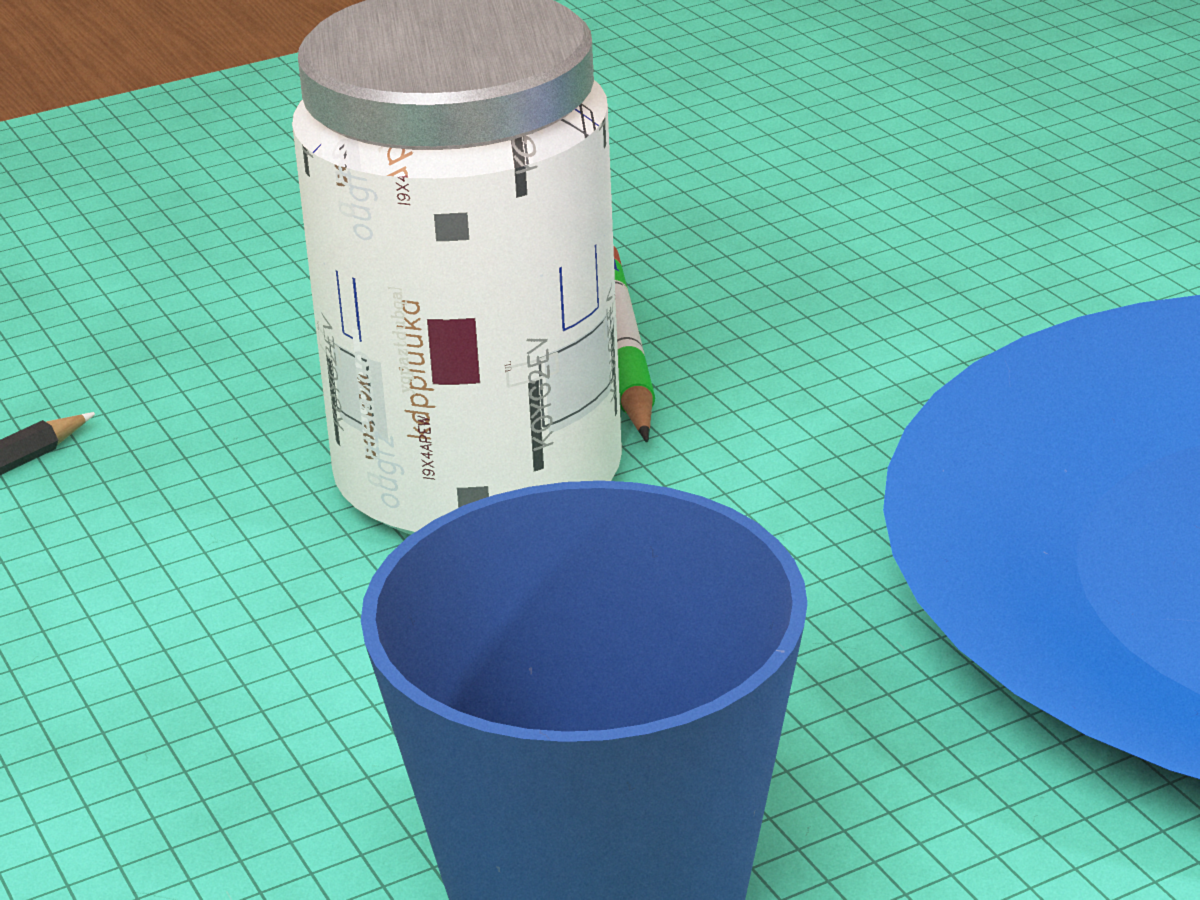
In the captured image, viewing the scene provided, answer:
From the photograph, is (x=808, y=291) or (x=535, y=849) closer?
(x=535, y=849)

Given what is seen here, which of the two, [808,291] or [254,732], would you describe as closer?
[254,732]

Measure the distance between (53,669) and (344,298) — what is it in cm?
11.9

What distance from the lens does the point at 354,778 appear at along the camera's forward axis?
567 millimetres

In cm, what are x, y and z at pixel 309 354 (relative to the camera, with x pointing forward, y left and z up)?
(74.1, 8.9, 2.9)

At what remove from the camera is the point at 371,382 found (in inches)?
24.60

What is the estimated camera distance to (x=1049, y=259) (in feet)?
2.54

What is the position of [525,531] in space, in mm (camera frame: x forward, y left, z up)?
(522, 16, -18)

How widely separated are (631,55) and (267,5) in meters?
2.09

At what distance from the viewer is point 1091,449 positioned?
2.172 ft

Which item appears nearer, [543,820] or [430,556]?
[543,820]

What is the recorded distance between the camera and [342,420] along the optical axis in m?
0.64

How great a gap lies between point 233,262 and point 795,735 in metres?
0.31

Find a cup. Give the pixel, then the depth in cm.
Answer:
(588,655), 53.6 cm

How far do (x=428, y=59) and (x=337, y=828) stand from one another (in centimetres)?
19.0

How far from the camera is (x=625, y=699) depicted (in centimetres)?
53.9

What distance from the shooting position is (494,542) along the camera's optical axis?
1.706 ft

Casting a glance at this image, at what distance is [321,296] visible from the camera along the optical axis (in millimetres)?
627
